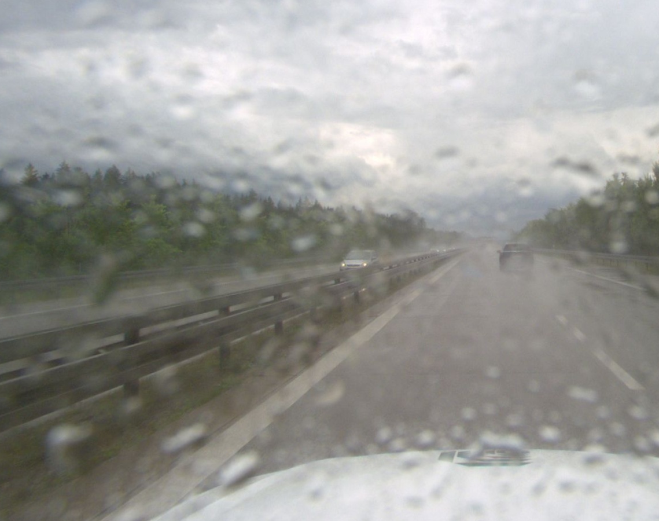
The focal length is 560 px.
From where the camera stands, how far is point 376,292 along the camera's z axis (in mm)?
18935

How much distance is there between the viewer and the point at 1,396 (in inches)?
167

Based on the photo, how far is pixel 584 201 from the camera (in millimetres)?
38021

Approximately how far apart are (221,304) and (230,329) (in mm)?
645

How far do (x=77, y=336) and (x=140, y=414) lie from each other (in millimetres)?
1158

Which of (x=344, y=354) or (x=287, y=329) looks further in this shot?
(x=287, y=329)

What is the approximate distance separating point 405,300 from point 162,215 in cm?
2464

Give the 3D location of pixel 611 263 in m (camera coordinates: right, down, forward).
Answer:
(20.52, 0.27, 37.35)

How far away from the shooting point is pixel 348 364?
7659 millimetres

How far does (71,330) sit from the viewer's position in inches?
210

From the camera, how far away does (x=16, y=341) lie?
4.80 m

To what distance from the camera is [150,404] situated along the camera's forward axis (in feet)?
20.4

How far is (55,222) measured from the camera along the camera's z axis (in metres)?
29.6

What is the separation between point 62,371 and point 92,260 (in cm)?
2847

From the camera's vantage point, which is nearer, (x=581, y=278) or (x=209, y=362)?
(x=209, y=362)

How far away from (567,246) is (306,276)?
3278cm

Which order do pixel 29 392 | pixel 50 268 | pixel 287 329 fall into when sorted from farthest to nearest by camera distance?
pixel 50 268
pixel 287 329
pixel 29 392

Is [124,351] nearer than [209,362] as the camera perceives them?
Yes

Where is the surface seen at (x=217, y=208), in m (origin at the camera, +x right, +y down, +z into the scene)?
(-7.26, -3.70, 43.31)

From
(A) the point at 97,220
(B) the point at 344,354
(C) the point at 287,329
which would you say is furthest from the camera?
(A) the point at 97,220

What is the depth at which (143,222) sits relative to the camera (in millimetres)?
36373

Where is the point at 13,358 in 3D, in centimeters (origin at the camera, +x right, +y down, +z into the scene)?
(-204, 64, 456)

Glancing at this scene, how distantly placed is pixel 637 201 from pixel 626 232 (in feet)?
7.70
